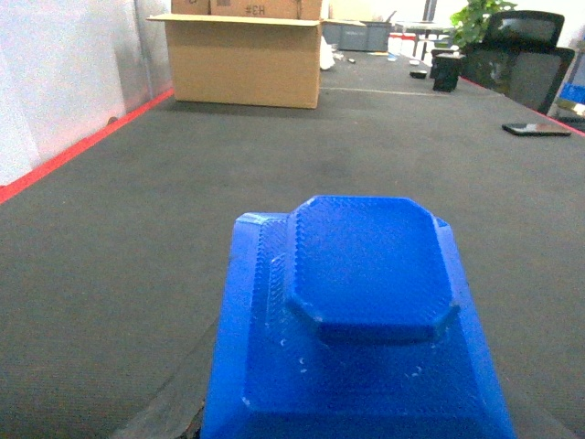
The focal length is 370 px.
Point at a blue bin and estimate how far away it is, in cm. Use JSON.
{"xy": [368, 297], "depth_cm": 6.1}
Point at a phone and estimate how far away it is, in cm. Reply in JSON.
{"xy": [539, 130], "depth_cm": 105.5}
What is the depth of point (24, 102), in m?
0.690
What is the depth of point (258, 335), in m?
0.063
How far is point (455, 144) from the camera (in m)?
0.940
